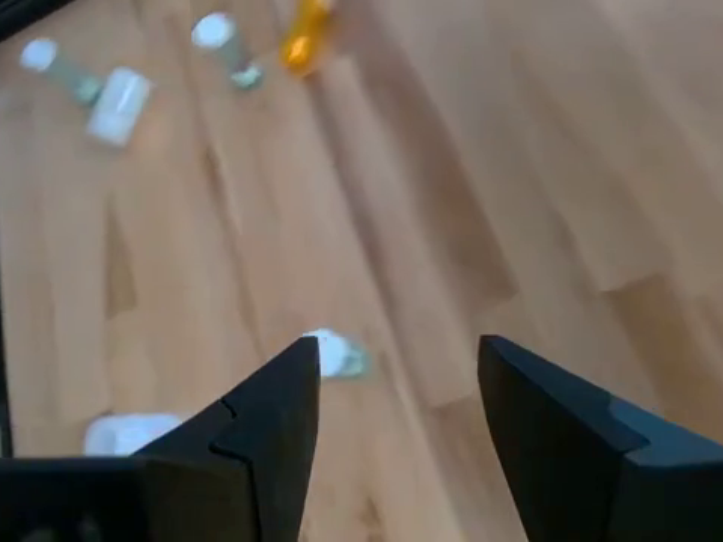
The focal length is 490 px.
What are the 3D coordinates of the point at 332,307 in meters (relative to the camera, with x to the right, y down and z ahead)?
(-0.020, 0.026, 0.337)

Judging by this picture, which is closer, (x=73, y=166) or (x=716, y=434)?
(x=716, y=434)

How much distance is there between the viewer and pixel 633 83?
323 mm

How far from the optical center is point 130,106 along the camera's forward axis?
42.1cm

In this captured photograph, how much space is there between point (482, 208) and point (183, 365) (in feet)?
0.79

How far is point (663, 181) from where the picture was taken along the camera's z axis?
30.3 cm

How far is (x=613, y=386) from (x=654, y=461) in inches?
10.13

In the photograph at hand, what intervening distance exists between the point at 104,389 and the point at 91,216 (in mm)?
149

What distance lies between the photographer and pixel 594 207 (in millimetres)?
310

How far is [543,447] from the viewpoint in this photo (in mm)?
77

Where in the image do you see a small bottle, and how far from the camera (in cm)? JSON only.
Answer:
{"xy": [332, 357], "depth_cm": 31.1}

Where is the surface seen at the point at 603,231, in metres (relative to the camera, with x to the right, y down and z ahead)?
(0.151, -0.025, 0.305)

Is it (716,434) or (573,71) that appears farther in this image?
(573,71)

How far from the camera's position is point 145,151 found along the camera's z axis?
418 mm

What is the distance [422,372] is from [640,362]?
12.7cm

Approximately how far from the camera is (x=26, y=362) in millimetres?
393

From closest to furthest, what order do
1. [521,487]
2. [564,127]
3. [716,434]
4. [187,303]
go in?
1. [521,487]
2. [716,434]
3. [564,127]
4. [187,303]

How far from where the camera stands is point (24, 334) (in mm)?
401
